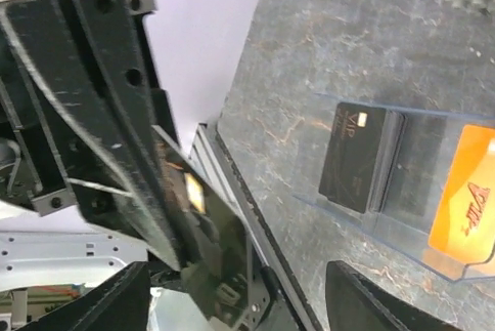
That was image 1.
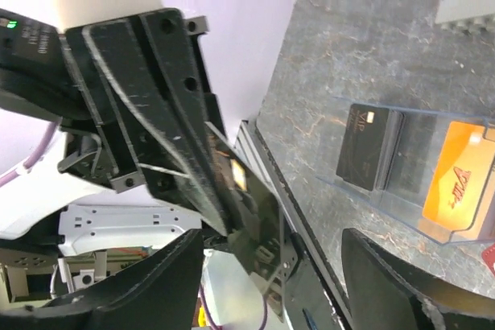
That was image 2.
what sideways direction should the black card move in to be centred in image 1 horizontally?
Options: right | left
left

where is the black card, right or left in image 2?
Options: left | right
right

